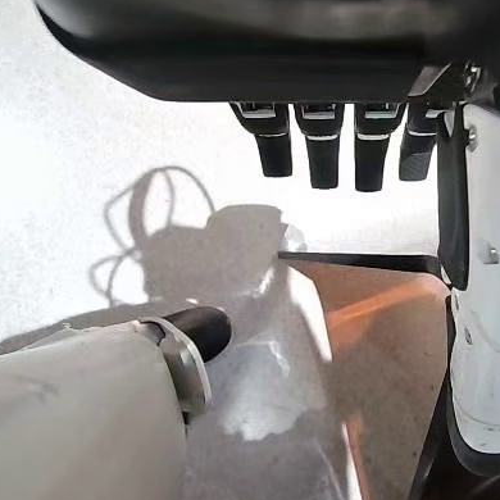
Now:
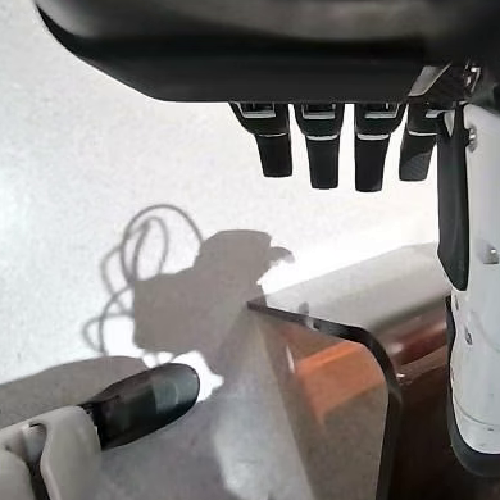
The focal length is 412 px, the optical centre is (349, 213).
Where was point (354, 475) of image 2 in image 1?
[381, 427]
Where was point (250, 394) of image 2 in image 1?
[280, 342]
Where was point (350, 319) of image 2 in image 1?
[407, 251]
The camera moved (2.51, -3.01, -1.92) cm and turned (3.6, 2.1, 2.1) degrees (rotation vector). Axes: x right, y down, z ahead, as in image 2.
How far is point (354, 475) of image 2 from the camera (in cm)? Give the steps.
Match in image 1: (381, 427)
Lens distortion: small
With the camera's turn undone = (381, 427) rotated by (-3.6, -2.1, -2.1) degrees = (375, 459)
Shift in x = 375 − 354 = 21 px
Pixels from centre = 375 − 349 = 26 px
Depth = (focal length × move right − pixels from centre × move ahead) / shift = (412 × 2.51 − 26 × (-1.92)) / 21 = (1034.12 − (-49.92)) / 21 = 1084.04 / 21 = 51.6 cm
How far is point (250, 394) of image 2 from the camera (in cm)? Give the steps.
Match in image 1: (280, 342)
Lens distortion: small
With the camera's turn undone = (280, 342) rotated by (-3.6, -2.1, -2.1) degrees = (268, 375)
Shift in y = 375 − 394 = -19 px
Pixels from centre = 375 − 213 = 162 px
Depth = (focal length × move down − pixels from centre × move ahead) / shift = (412 × (-3.01) − 162 × (-1.92)) / (-19) = (-1240.12 − (-311.04)) / (-19) = -929.08 / (-19) = 48.9 cm
